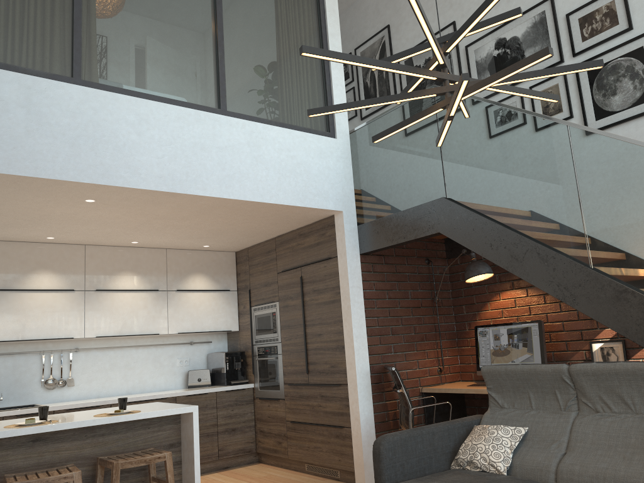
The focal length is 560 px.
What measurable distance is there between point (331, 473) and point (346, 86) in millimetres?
4757

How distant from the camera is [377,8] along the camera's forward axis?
22.8 ft

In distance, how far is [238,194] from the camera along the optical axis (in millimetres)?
4480

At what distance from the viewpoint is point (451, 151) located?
4379 millimetres

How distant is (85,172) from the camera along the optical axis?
12.4 feet

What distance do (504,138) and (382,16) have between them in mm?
3569

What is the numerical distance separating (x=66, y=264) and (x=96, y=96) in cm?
226

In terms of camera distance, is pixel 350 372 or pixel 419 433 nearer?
pixel 419 433

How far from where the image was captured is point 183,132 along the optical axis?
4.30 metres

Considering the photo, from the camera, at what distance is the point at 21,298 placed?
5.28m

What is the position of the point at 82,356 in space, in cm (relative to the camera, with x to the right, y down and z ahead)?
(-249, 119, 579)

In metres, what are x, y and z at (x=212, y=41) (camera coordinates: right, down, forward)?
(-0.92, -1.68, 4.68)

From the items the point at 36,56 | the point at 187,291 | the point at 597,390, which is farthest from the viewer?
the point at 187,291

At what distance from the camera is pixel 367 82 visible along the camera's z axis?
7009 millimetres

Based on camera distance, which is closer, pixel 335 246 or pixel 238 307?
pixel 335 246

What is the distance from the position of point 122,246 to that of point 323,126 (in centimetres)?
252

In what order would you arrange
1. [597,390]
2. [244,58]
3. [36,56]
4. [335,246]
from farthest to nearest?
[335,246]
[244,58]
[36,56]
[597,390]

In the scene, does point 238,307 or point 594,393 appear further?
point 238,307

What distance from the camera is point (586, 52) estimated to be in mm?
4742

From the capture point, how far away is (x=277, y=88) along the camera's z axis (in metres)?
4.99

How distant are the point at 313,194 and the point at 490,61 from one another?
2.28 m

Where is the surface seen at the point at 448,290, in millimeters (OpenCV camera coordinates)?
(1305, 505, 5774)

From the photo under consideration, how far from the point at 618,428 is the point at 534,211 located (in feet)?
4.71
